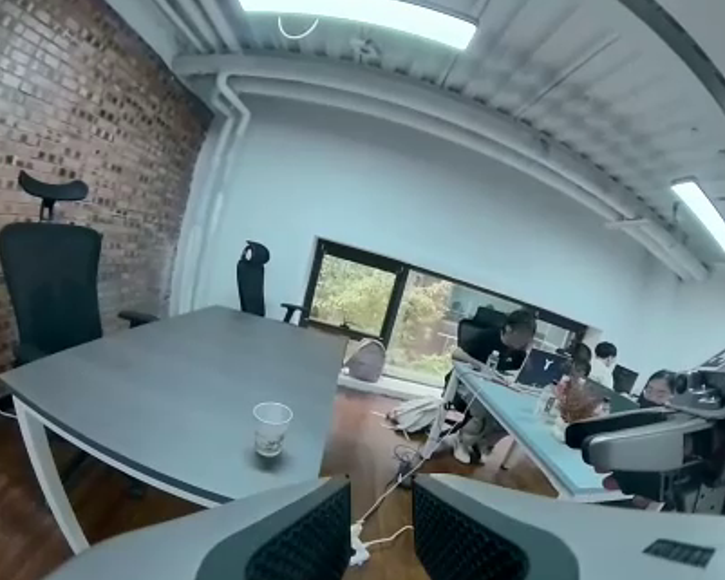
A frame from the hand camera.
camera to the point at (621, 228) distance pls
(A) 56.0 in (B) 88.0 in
B
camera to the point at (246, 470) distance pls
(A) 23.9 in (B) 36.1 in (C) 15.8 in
C
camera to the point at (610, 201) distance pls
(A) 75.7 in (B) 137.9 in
A
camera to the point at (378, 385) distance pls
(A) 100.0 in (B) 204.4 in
A
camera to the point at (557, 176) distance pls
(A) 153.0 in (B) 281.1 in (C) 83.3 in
C
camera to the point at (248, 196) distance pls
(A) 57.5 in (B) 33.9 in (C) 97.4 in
C
